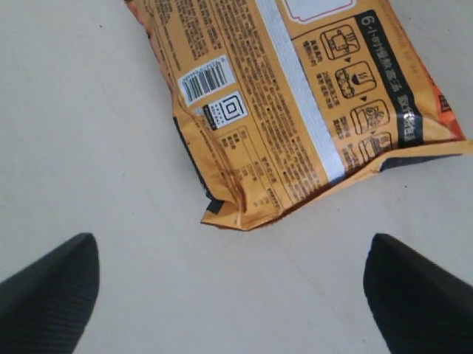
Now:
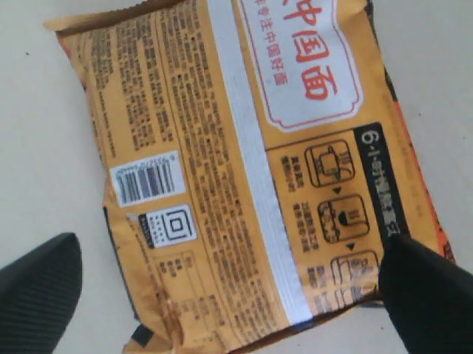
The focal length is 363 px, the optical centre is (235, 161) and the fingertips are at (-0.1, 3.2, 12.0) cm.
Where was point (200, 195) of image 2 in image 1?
[246, 81]
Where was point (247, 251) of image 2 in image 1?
[286, 117]
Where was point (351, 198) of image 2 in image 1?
[359, 64]
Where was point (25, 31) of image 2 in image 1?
[97, 9]
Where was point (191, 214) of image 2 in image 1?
[241, 98]
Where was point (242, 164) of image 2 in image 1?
[275, 53]
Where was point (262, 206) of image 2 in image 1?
[293, 80]
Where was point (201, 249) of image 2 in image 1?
[251, 122]
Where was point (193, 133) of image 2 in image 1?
[235, 38]
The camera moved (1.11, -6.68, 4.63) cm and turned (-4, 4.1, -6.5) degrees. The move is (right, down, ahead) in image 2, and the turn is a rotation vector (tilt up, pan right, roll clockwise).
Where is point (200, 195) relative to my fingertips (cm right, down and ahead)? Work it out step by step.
Same point in image 1: (246, 81)
Lens distortion: small
Corrected for the turn = (246, 81) rotated by (4, -4.1, 6.5) degrees = (231, 54)
Parallax in y = 54 - 195 = -141 px
Pixels from centre = 54 - 161 = -107 px
Depth = (focal length × move down - pixels from centre × move ahead) / parallax = (363 × (-6.68) - (-107) × 4.63) / (-141) = (-2424.84 - (-495.41)) / (-141) = -1929.43 / (-141) = 13.7 cm
Right of the camera = (x - centre x) × depth / focal length = (200 - 235) × 13.7 / 363 = -1.3 cm
Down from the camera = (y - centre y) × depth / focal length = (195 - 161) × 13.7 / 363 = 1.3 cm
Offset = (right, down, depth) - fingertips = (-1.3, 1.3, 13.7) - (-0.1, 3.2, 12.0) = (-1.2, -1.9, 1.7) cm
If I closed now, would that point be between the fingertips? no
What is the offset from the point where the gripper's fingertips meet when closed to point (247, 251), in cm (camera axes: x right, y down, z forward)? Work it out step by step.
Same point in image 1: (286, 117)
Lens distortion: small
Corrected for the turn = (286, 117) rotated by (4, -4.1, 6.5) degrees = (266, 96)
Parallax in y = 96 - 251 = -155 px
Pixels from centre = 96 - 161 = -65 px
Depth = (focal length × move down - pixels from centre × move ahead) / parallax = (363 × (-6.68) - (-65) × 4.63) / (-155) = (-2424.84 - (-300.95)) / (-155) = -2123.89 / (-155) = 13.7 cm
Right of the camera = (x - centre x) × depth / focal length = (247 - 235) × 13.7 / 363 = 0.5 cm
Down from the camera = (y - centre y) × depth / focal length = (251 - 161) × 13.7 / 363 = 3.4 cm
Offset = (right, down, depth) - fingertips = (0.5, 3.4, 13.7) - (-0.1, 3.2, 12.0) = (0.6, 0.2, 1.7) cm
If I closed now, would that point be between the fingertips? maybe
